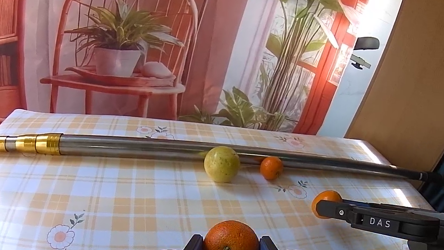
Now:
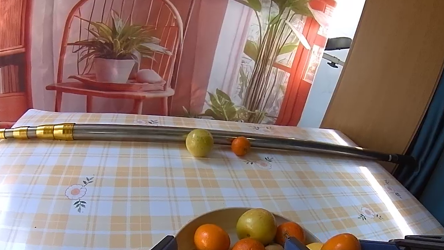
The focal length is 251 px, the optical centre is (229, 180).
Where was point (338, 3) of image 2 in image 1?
[370, 0]
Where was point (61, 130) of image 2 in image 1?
[44, 142]
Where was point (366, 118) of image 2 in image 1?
[396, 129]
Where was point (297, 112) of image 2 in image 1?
[319, 117]
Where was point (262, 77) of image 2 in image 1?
[284, 76]
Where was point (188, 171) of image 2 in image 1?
[208, 205]
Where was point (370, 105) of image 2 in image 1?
[402, 116]
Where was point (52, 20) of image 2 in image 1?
[48, 5]
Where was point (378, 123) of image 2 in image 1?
[409, 136]
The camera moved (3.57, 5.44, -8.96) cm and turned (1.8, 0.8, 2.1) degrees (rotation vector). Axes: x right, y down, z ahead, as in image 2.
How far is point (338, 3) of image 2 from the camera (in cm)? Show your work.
Match in image 1: (370, 0)
Lens distortion: too large to triangulate
Depth by eye ≈ 67.0 cm
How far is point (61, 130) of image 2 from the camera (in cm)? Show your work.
Match in image 1: (44, 142)
Lens distortion: too large to triangulate
Depth by eye ≈ 36.2 cm
